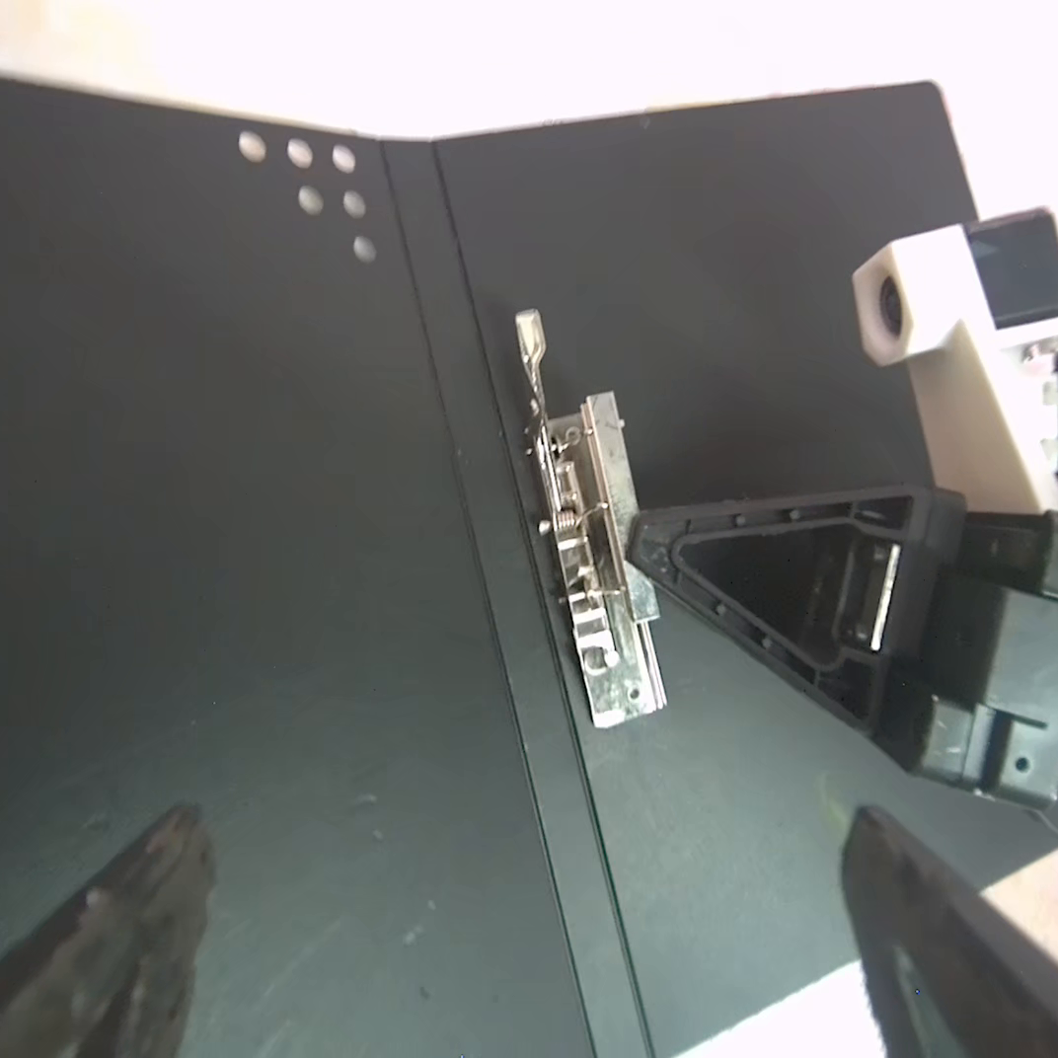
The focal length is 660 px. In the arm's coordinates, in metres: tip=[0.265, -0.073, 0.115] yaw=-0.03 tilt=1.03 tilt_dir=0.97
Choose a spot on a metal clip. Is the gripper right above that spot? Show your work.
Metal clip: pixel (580, 455)
Where the gripper would land: (238, 791)
Error right in the image ≈ 0.096 m
Error up in the image ≈ 0.098 m
Image right, in the arm's axes = (cos(yaw), sin(yaw)) = (cos(-0.03), sin(-0.03)) = (1.000, -0.030)
Image up, in the arm's axes = (-sin(yaw), cos(yaw)) = (0.030, 1.000)
Move = error right * image right + error up * image up = 0.096 * (1.000, -0.030) + 0.098 * (0.030, 1.000) = (0.099, 0.095) m
Goal = tip + move = (0.265, -0.073) + (0.099, 0.095) = (0.364, 0.022) m
Distance to move = sqrt(0.099^2 + 0.095^2) = 0.137 m
Lined up (within 0.02 m)? 0.137 >= 0.02, so no
